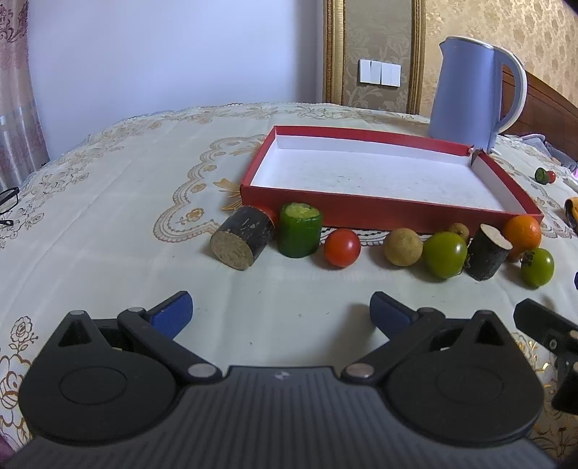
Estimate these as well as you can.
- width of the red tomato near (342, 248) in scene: 0.025 m
